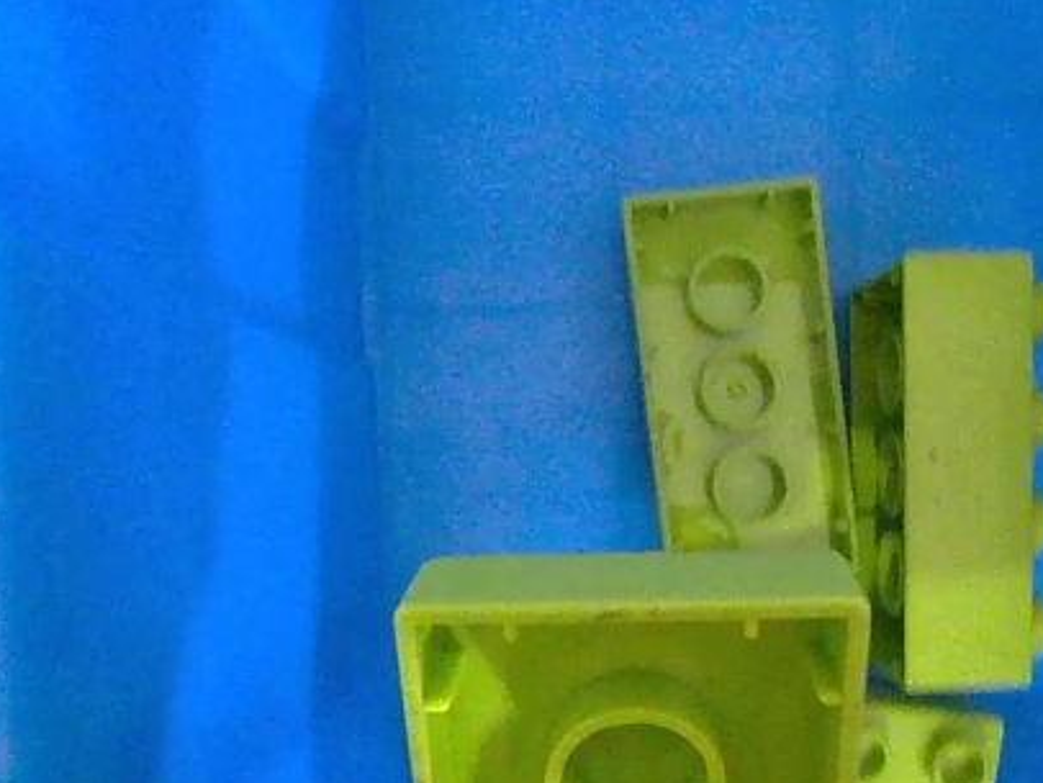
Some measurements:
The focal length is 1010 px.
How far is the lime green brick seen at (949, 414) from where the picture was taken? Maybe 14.6 centimetres.
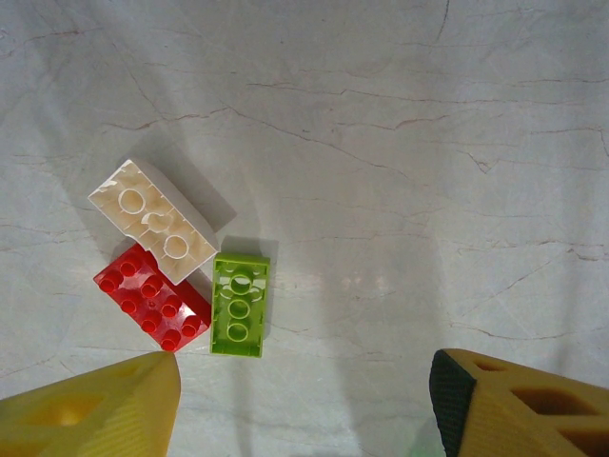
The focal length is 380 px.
How far is the green lego seen at (240, 275) from where the picture was taken? Maybe 21.4 centimetres.
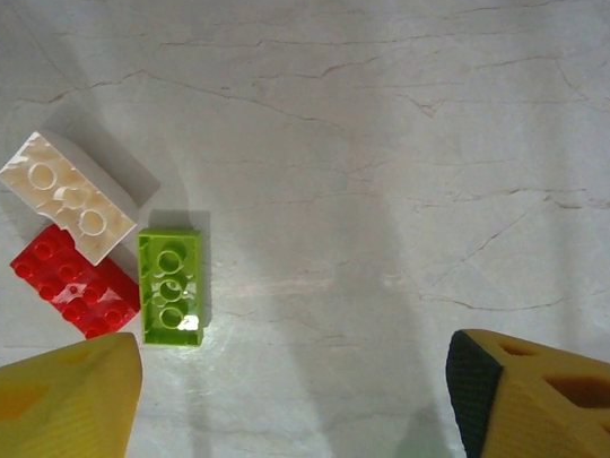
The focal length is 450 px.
How far is the red lego seen at (95, 299) from where the picture was taken? Maybe 22.4 centimetres.
